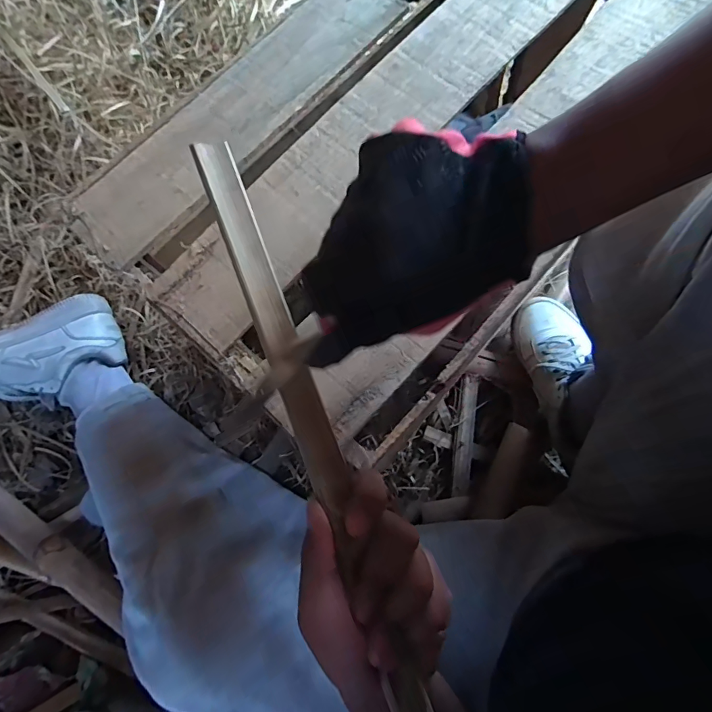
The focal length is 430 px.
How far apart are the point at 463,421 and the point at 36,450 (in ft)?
2.268

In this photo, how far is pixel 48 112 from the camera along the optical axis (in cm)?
66.7

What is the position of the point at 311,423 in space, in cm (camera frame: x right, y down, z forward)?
(-2.7, 4.0, 25.3)

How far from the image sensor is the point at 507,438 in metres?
0.586

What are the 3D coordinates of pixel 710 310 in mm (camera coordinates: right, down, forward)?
(233, -30, 280)

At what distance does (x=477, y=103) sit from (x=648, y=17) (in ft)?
1.100

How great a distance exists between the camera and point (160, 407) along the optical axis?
2.160ft

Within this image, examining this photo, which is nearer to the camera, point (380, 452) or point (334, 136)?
point (380, 452)

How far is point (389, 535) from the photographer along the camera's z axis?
240mm

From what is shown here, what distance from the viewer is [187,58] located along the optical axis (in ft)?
2.388

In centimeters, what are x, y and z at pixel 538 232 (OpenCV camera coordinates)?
(9.0, -6.1, 21.0)

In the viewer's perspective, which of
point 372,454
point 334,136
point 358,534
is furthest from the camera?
point 334,136

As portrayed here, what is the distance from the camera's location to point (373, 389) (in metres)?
0.315

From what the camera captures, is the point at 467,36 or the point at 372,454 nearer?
the point at 372,454

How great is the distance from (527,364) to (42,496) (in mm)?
785

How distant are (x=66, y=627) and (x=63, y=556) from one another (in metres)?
0.146

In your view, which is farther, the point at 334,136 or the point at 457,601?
the point at 457,601

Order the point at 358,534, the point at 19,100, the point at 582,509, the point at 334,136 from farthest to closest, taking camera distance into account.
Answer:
1. the point at 19,100
2. the point at 582,509
3. the point at 334,136
4. the point at 358,534

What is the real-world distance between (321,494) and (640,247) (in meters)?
0.357

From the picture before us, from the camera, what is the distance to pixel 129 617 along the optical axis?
487mm

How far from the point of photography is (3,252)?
702mm

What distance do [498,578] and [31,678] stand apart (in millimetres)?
661

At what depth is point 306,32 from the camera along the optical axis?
41.4 centimetres
